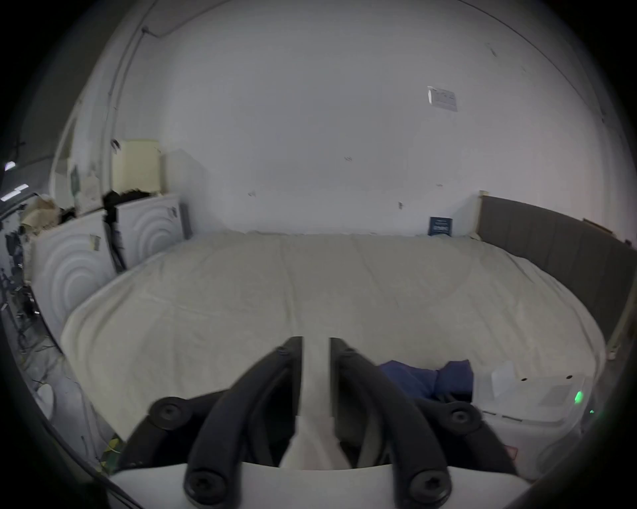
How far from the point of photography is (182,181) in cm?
121.2

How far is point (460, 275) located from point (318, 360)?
552mm

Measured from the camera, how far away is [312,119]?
3.192 ft

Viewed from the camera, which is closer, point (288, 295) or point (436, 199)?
point (288, 295)

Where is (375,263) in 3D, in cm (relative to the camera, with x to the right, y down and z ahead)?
(20.4, 2.9, 66.3)

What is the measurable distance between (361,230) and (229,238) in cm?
81.7

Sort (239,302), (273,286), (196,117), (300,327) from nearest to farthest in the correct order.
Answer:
1. (300,327)
2. (239,302)
3. (273,286)
4. (196,117)

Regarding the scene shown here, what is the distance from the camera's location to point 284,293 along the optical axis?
1.619 ft

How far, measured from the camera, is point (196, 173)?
1.18m

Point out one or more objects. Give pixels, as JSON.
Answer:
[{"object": "shirt", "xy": [427, 377]}]

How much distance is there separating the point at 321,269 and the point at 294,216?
67.4 cm

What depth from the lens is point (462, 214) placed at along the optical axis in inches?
41.11

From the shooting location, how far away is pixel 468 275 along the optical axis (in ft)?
1.71

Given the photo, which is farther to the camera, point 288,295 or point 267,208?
point 267,208

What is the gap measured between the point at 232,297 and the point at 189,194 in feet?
4.19

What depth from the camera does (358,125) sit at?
3.138ft

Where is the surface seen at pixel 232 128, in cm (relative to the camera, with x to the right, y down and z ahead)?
(-60.5, -88.7, 103.3)

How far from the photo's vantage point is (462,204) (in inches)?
40.32
